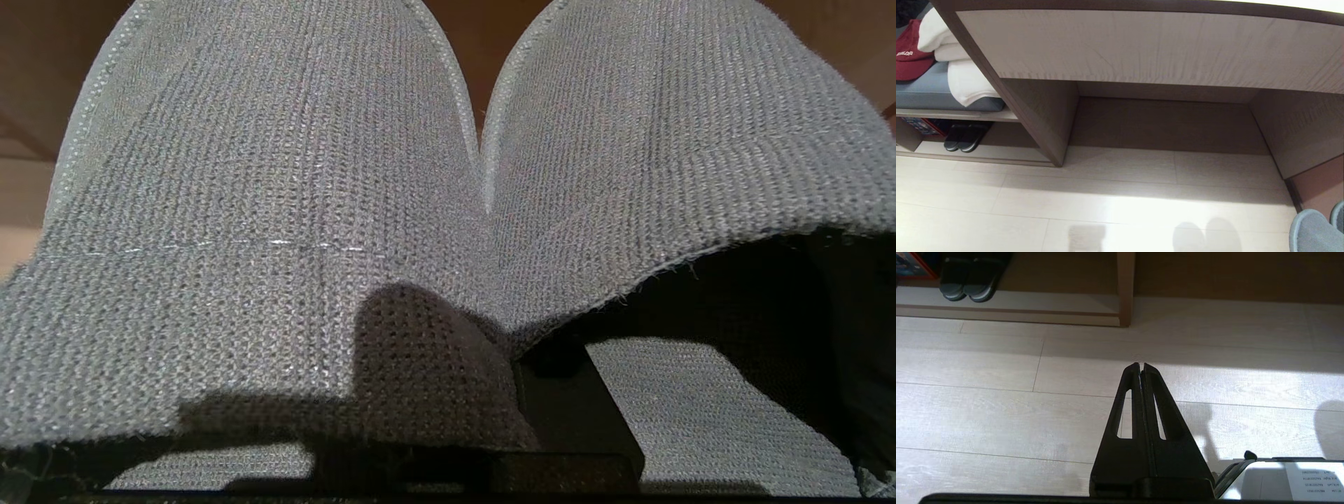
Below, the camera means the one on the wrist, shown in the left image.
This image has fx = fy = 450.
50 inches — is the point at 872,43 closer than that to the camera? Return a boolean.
True

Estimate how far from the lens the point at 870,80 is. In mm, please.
548

